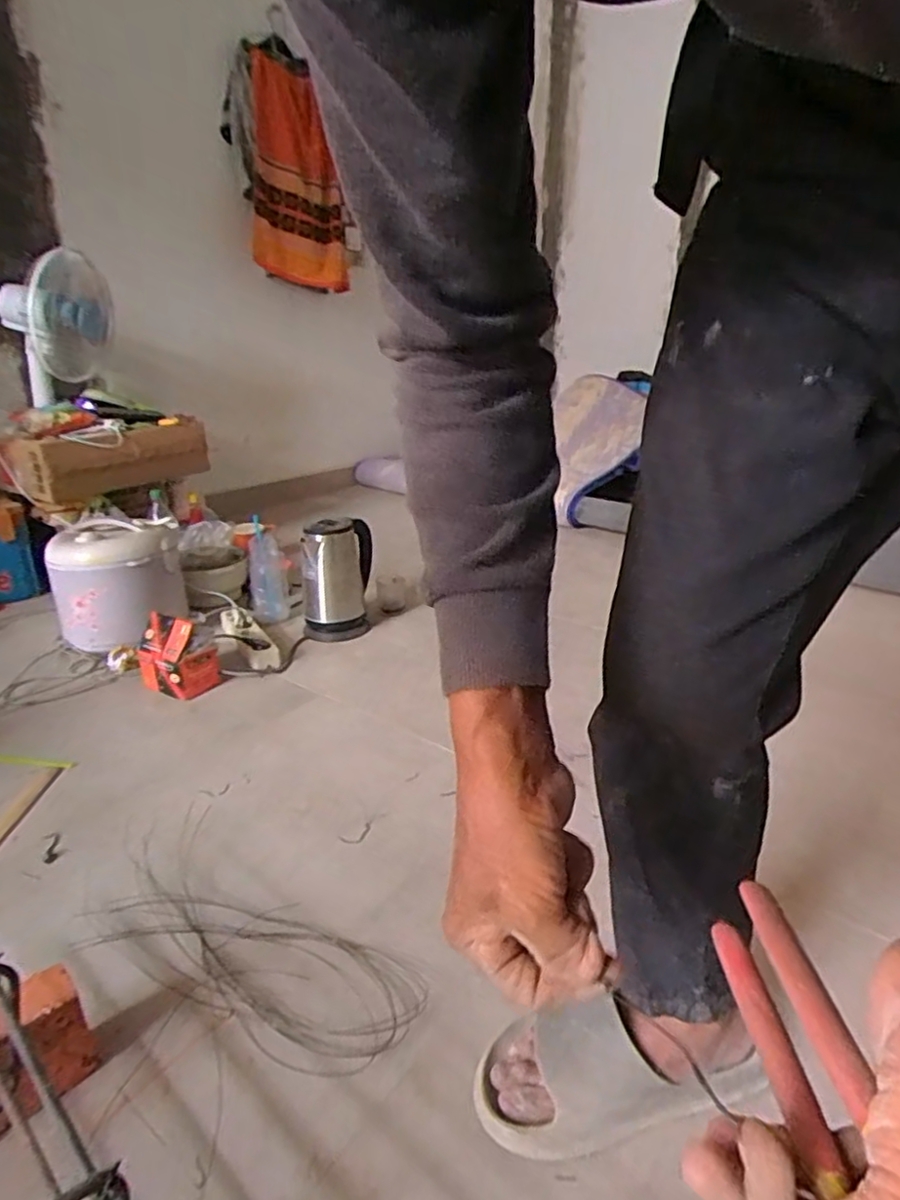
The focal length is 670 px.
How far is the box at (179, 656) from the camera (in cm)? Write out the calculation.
Opposite edges: (180, 617), (180, 700)
Physical size ≈ 16.1 cm
Apparent size = 700 − 617 = 83 px
Depth = focal length × physical size ÷ apparent size = 670 × 16.1 ÷ 83 = 130.0 cm
